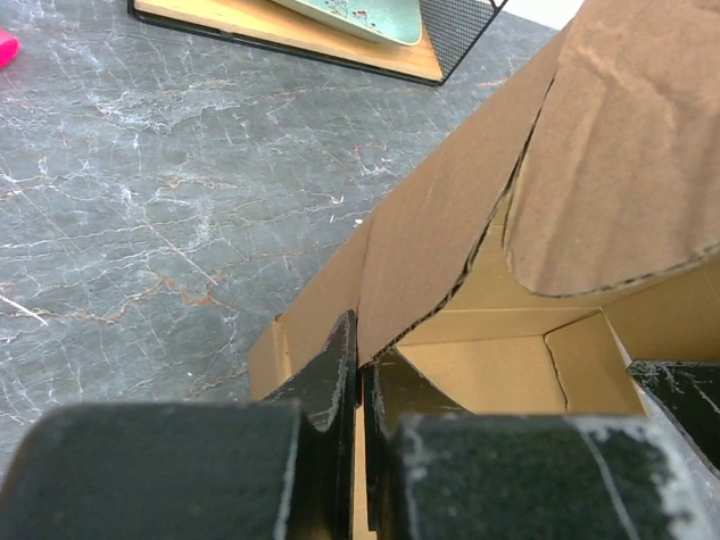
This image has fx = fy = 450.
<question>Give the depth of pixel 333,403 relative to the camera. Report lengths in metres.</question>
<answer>0.078m from the camera.</answer>
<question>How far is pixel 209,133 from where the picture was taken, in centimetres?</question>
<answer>Estimated at 32.2cm.</answer>
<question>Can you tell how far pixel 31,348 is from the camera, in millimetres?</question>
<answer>Approximately 222mm.</answer>
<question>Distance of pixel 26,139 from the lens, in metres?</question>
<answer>I'd estimate 0.263m.</answer>
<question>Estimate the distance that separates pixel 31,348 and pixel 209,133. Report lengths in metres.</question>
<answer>That's roughly 0.179m.</answer>
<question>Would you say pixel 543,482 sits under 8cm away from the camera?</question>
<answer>yes</answer>
